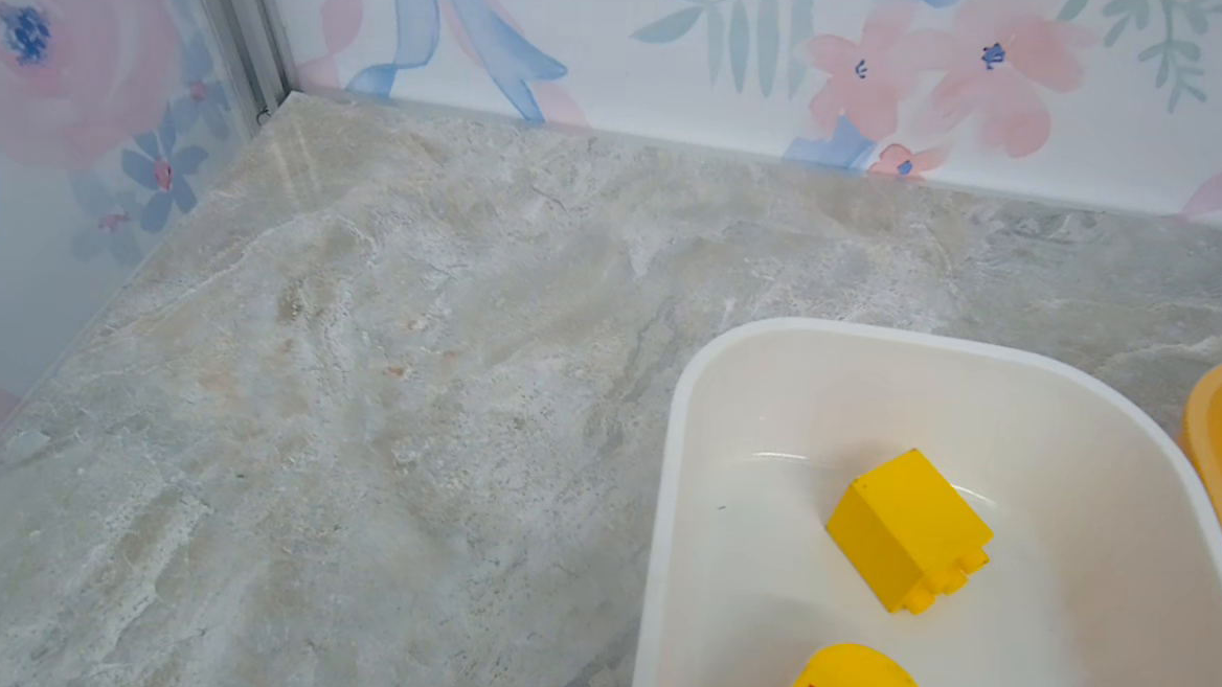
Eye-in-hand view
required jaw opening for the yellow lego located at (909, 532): 43 millimetres.
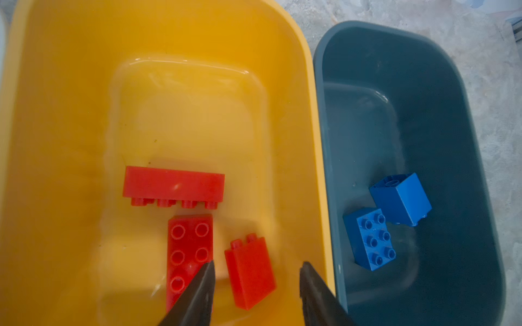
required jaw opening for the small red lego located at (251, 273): 35 millimetres.
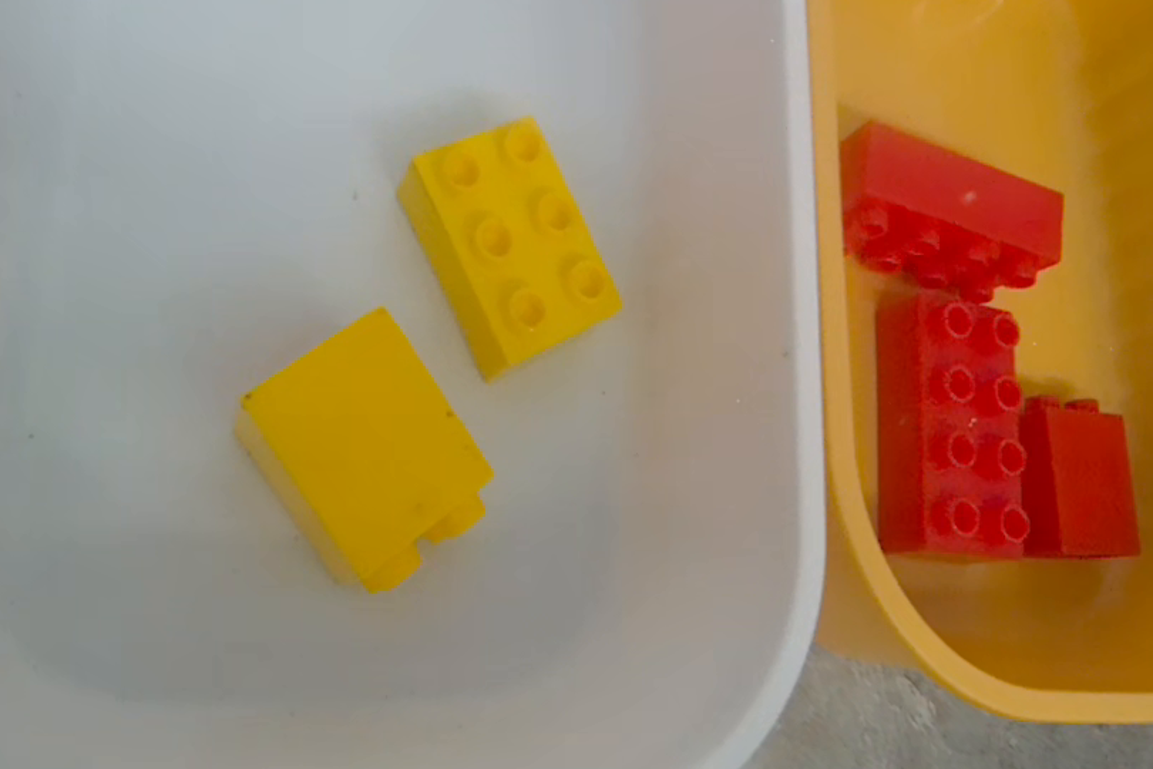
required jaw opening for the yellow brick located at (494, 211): 35 millimetres.
